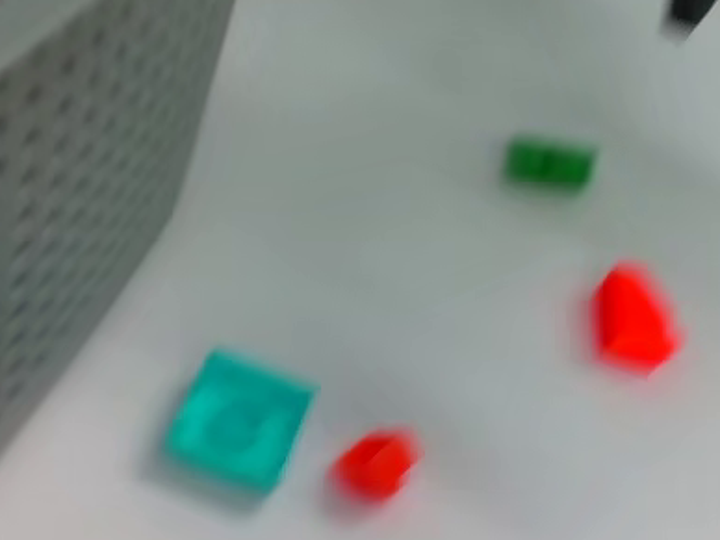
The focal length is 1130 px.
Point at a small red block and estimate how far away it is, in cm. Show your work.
Position in the image: (375, 466)
Endpoints: (352, 490), (409, 434)
Size in the image = sqrt((409 - 352)^2 + (490 - 434)^2) = 80 px
Real size: about 2.1 cm
Depth = focal length * real size / size in the image = 1130 * 2.1 / 80 = 29.7 cm
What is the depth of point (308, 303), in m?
0.350
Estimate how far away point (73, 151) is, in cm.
22.3
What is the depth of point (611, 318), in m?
0.371
